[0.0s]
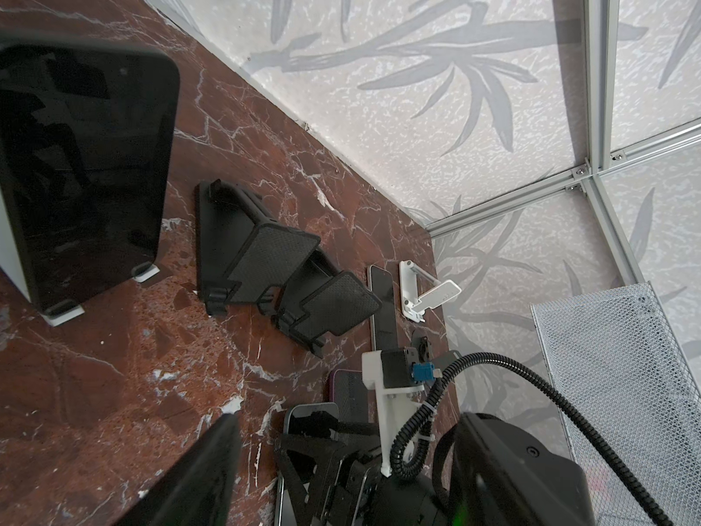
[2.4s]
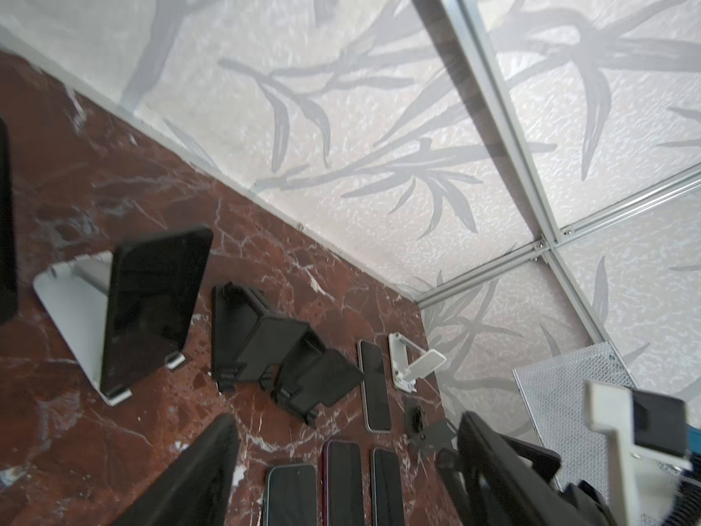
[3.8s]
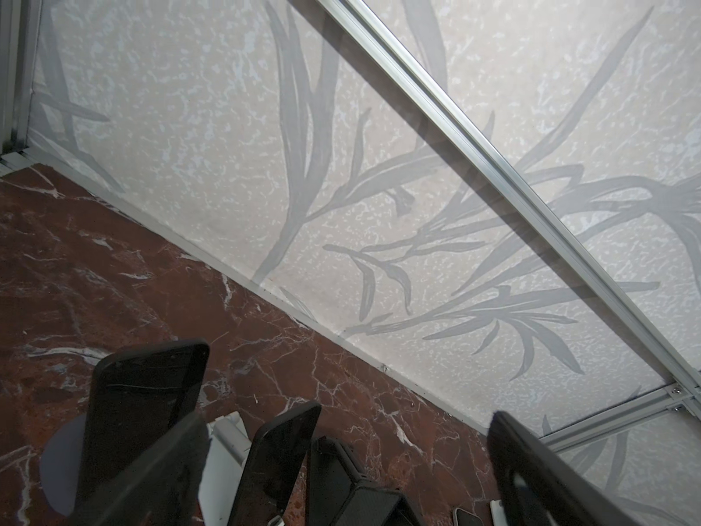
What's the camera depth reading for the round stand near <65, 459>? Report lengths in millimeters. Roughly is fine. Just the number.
253
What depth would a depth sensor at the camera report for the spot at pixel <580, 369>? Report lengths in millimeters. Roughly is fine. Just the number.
634
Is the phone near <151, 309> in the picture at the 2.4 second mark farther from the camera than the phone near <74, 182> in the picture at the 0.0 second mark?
Yes
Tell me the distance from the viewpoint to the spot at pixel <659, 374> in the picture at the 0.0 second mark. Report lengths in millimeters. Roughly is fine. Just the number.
511
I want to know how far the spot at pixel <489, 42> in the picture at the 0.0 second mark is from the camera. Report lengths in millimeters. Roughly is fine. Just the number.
417
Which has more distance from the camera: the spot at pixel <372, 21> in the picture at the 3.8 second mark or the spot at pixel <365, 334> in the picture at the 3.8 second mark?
spot at pixel <365, 334> in the picture at the 3.8 second mark
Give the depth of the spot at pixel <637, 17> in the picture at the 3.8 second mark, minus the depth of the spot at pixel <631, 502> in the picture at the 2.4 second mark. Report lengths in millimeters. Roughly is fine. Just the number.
152
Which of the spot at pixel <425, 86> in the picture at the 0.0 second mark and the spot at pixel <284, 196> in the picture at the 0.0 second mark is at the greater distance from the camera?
spot at pixel <425, 86> in the picture at the 0.0 second mark
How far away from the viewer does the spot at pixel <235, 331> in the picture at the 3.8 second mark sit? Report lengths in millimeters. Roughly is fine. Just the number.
438
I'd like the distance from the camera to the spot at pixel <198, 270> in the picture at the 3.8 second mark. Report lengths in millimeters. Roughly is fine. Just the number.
461
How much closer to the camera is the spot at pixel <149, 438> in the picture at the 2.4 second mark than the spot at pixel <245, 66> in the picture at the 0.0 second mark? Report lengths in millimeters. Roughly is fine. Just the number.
149
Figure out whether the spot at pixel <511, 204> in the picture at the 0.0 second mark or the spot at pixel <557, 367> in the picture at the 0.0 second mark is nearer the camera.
spot at pixel <557, 367> in the picture at the 0.0 second mark
